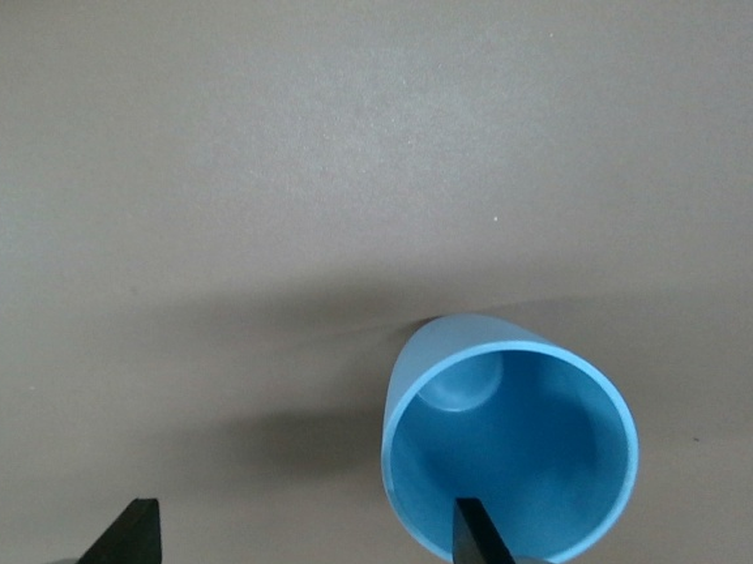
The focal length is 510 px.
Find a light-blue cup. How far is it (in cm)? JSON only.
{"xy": [501, 418], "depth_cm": 24.4}
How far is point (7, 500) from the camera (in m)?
0.289
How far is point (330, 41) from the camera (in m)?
0.224
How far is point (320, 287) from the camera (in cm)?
25.0
